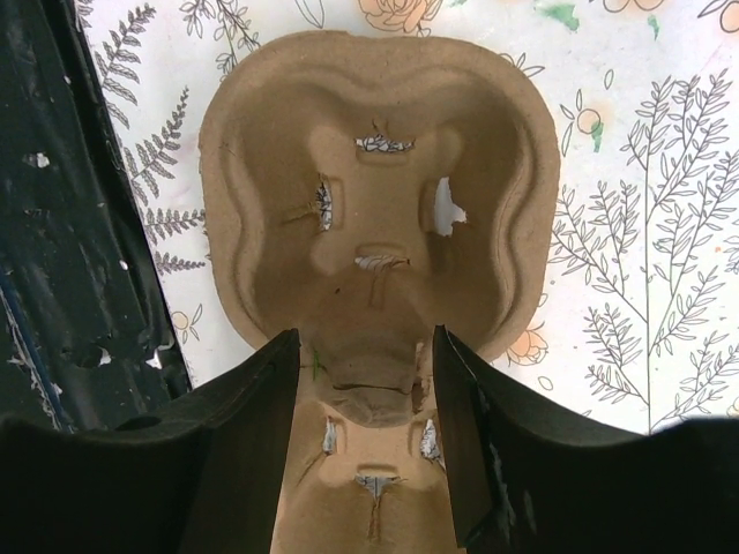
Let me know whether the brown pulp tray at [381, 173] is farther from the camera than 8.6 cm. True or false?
True
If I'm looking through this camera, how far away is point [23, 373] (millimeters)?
220 mm
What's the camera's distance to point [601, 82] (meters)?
0.156 m
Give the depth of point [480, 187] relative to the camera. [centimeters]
14.6 cm
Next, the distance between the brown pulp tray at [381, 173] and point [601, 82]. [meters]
0.082 m
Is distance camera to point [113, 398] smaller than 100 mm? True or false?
False
